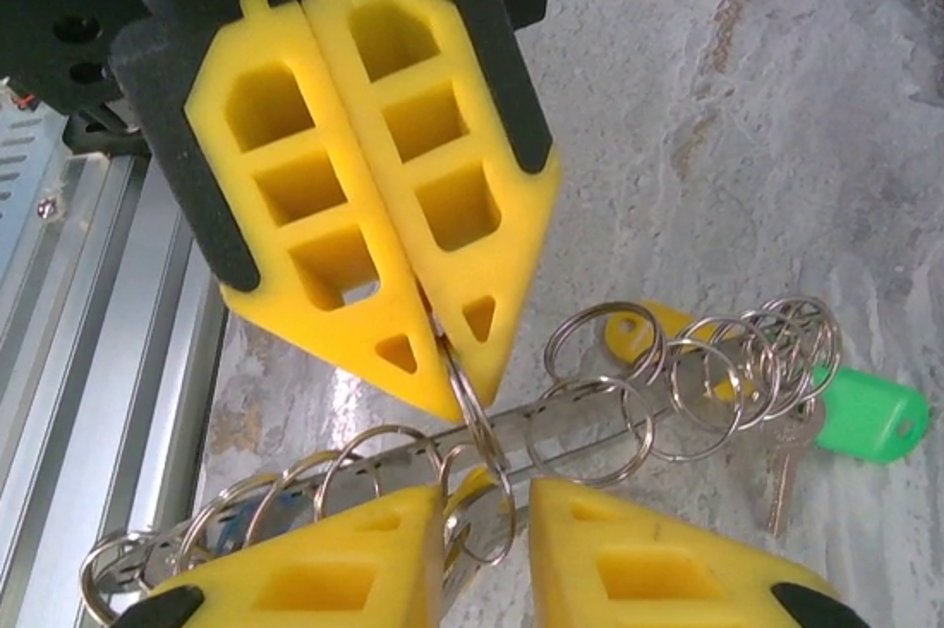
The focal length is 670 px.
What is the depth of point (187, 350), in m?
0.238
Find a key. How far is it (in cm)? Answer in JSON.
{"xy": [792, 433], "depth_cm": 17.0}
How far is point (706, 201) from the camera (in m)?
0.232
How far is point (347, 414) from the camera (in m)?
0.214
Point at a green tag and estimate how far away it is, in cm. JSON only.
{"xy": [876, 419], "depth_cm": 16.7}
